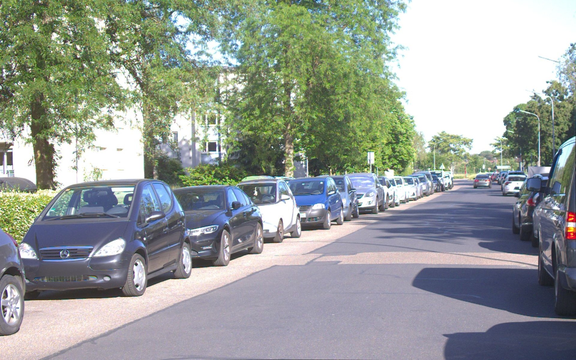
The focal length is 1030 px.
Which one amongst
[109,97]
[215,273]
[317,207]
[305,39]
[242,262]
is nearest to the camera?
[215,273]

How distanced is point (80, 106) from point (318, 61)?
4103 centimetres

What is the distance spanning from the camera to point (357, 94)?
6485cm

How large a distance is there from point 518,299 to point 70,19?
17.9 metres

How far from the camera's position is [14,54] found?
82.3 feet

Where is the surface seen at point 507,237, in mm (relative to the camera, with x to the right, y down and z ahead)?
(5169, 1423, 24034)

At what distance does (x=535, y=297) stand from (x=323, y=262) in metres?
6.00

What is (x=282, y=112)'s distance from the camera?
231 feet

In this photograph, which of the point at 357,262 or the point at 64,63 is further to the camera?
the point at 64,63

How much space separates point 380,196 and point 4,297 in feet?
99.7

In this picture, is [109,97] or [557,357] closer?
[557,357]

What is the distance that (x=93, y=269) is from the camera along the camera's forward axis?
43.1 feet

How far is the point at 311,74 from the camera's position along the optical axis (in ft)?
220

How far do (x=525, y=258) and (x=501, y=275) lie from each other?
2971mm

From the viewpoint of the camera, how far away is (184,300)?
1301cm

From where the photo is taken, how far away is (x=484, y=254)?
19.3 metres

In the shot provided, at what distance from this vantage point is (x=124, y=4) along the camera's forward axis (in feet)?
90.4

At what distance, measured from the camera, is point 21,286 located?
409 inches

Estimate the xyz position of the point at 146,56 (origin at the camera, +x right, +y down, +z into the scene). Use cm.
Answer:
(-421, -358, 3101)

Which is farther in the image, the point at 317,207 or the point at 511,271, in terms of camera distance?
the point at 317,207

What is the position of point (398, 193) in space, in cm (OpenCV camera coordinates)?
(506, 76, 4635)

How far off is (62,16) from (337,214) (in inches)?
375

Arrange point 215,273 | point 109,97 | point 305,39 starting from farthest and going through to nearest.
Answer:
point 305,39 → point 109,97 → point 215,273
